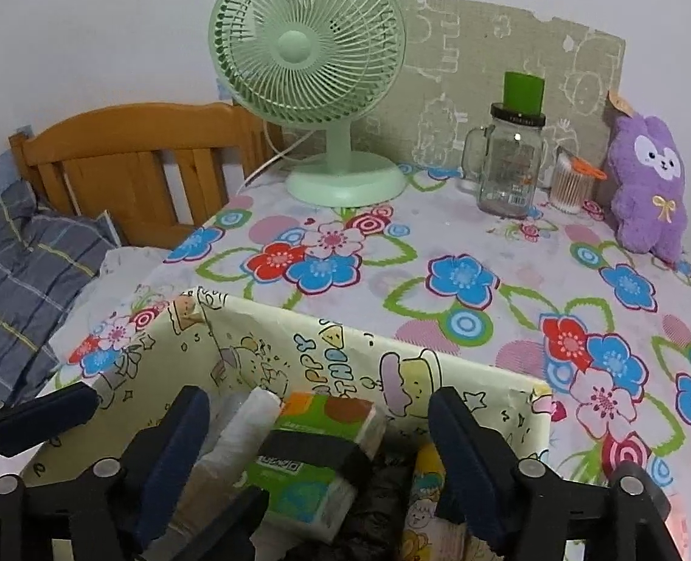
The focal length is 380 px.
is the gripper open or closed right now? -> The gripper is open.
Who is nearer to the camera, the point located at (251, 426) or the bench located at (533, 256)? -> the point located at (251, 426)
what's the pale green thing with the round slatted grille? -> an electric fan
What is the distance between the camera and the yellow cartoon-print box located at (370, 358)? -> about 6.7 inches
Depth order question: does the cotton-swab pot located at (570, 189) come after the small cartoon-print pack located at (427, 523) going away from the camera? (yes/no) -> yes
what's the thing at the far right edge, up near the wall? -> purple plush toy
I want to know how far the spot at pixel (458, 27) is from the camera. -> about 17.4 inches
